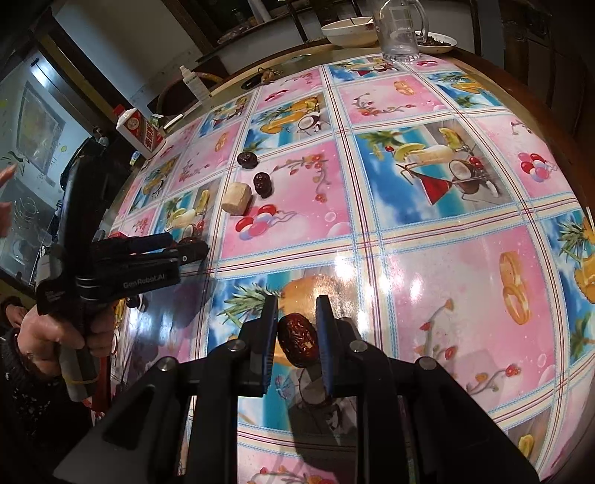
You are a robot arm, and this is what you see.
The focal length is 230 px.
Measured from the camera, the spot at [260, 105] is 0.360 meters away.
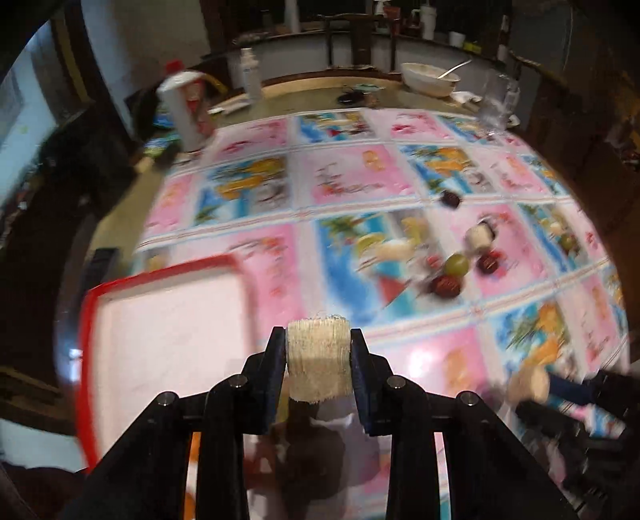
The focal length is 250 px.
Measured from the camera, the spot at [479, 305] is 0.199 meters away.
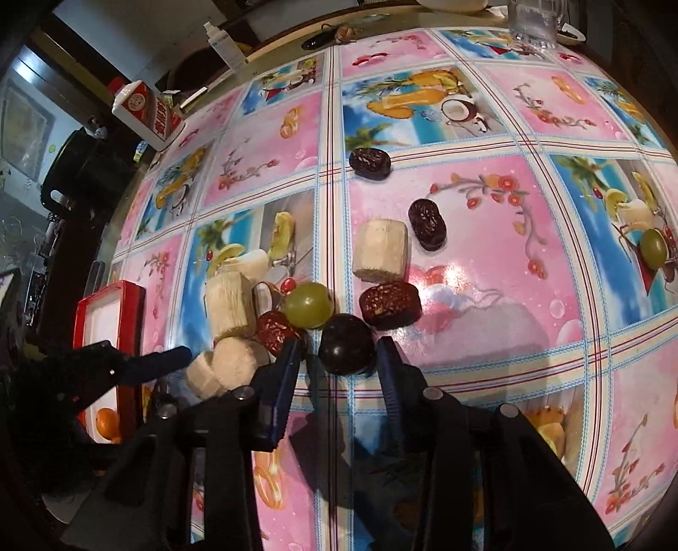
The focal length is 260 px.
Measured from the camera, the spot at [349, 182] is 0.169 meters away.
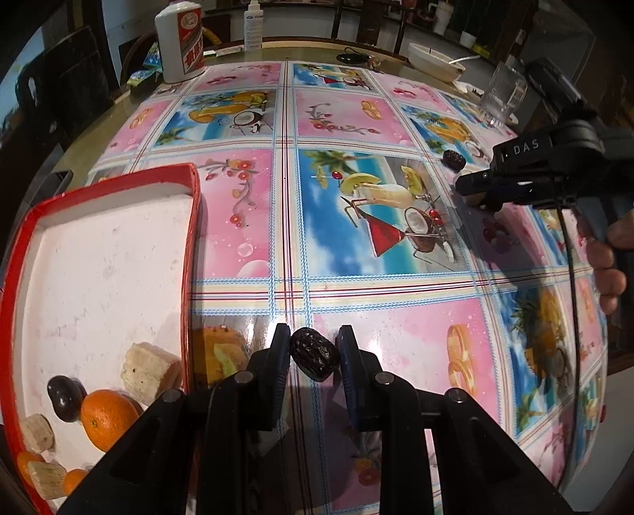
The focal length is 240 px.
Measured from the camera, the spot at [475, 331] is 0.142 meters away.
